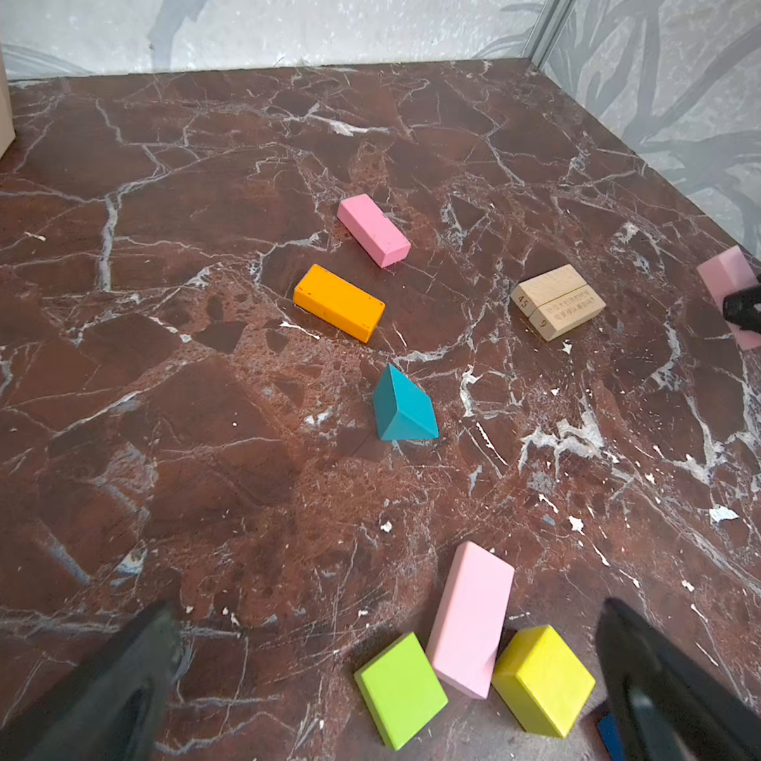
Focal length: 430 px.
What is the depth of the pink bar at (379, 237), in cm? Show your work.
Physical span ≈ 6.6 cm
Edges: (346, 199), (399, 260)
Apparent span = √((399 - 346)² + (260 - 199)²) = 81 px
Depth = focal length · physical span / apparent span = 430 · 6.6 / 81 = 35.0 cm
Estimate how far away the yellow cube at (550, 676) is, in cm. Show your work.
Physical span ≈ 3.9 cm
Edges: (510, 709), (576, 656)
Apparent span = √((576 - 510)² + (709 - 656)²) = 85 px
Depth = focal length · physical span / apparent span = 430 · 3.9 / 85 = 19.7 cm
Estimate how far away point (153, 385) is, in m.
0.240
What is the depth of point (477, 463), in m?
0.276
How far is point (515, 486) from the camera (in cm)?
27.6
